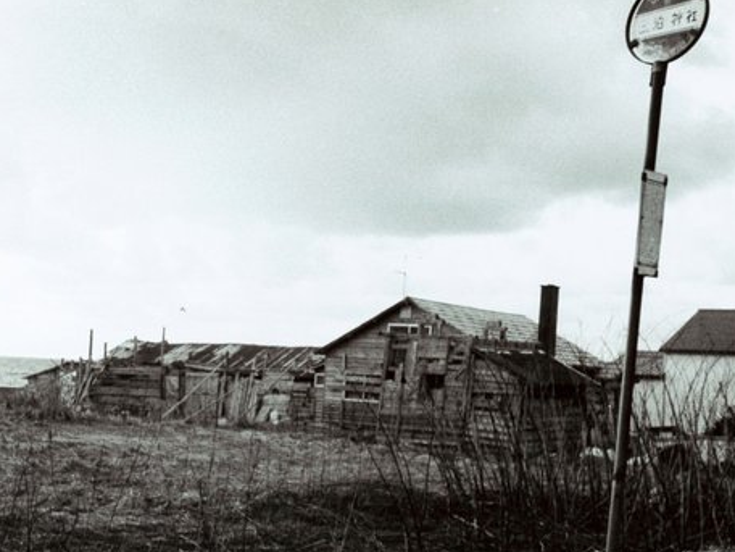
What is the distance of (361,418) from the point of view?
2633cm

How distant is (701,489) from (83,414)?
20.9 meters

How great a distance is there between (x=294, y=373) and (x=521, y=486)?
23357 mm

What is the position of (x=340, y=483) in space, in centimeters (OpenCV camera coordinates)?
(-29, 224, 923)

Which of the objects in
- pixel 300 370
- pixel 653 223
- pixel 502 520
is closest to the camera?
pixel 653 223

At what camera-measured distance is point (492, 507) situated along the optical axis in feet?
22.8

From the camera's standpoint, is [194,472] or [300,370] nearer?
[194,472]

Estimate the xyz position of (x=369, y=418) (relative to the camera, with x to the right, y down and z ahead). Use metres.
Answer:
(0.06, 4.47, 26.84)

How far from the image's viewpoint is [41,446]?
14282 millimetres

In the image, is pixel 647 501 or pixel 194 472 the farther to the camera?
pixel 194 472

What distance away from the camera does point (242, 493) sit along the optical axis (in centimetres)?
860

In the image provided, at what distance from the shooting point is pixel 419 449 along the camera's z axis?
2253 cm

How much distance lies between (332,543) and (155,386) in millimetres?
25393

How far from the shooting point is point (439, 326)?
27.7 metres

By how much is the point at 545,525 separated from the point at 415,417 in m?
17.8

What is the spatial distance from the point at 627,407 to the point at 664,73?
192 centimetres

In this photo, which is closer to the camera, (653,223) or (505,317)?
(653,223)

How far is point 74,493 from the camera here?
891cm

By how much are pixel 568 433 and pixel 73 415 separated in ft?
63.1

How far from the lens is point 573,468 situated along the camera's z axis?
742 cm

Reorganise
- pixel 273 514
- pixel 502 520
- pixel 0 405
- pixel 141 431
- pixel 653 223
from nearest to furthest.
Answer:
1. pixel 653 223
2. pixel 502 520
3. pixel 273 514
4. pixel 141 431
5. pixel 0 405

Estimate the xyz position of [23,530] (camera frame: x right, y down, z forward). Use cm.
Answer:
(-274, 202, 658)

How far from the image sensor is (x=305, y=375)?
29779 millimetres
